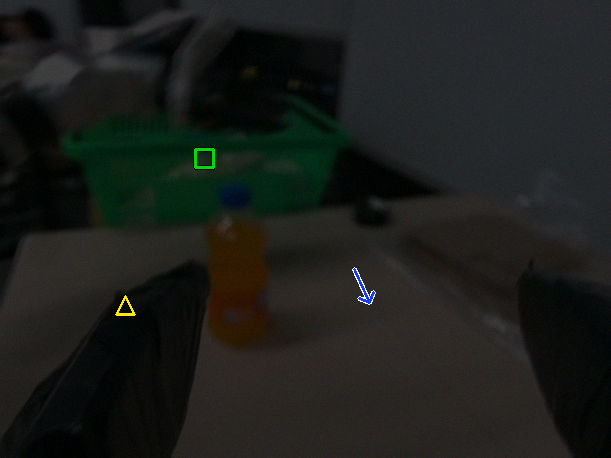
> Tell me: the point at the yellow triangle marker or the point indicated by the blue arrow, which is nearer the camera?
The point at the yellow triangle marker.
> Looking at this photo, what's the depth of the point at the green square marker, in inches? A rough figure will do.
It's roughly 25 inches from the lens.
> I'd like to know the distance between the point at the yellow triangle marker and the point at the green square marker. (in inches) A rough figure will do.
That's roughly 23 inches.
